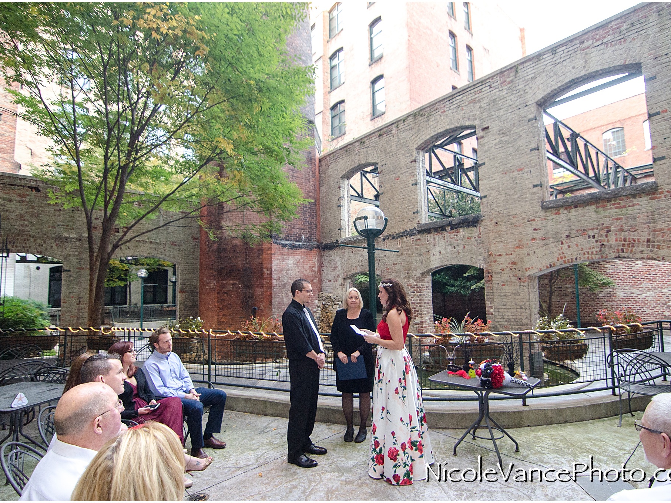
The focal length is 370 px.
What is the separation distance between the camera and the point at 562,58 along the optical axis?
7.87 meters

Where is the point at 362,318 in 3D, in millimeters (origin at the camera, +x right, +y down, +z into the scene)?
(298, 723, 4004)

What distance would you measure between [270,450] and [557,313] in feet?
54.4

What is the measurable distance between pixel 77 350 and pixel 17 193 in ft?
17.5

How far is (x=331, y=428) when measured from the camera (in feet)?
14.7

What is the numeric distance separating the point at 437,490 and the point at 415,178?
29.0ft

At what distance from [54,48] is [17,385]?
557cm

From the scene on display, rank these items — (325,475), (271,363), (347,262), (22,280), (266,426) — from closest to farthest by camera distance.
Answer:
(325,475) → (266,426) → (271,363) → (347,262) → (22,280)

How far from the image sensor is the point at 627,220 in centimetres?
691

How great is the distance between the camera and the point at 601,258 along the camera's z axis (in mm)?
7198

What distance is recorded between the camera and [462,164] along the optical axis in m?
13.4

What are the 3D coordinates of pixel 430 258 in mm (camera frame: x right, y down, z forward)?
(2653, 190, 10325)

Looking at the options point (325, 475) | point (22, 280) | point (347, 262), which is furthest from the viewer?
point (22, 280)

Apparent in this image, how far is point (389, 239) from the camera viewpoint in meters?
11.4

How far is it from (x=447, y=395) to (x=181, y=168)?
334 inches

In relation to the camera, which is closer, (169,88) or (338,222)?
(169,88)

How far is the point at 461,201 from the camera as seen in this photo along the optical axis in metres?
18.0

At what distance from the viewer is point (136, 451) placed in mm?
1316

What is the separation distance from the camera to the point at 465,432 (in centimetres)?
365

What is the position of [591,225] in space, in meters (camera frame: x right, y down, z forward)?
(5.17, -0.53, 7.36)

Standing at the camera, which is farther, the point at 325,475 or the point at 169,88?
the point at 169,88

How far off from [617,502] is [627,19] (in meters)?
8.89

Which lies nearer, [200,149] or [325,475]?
[325,475]
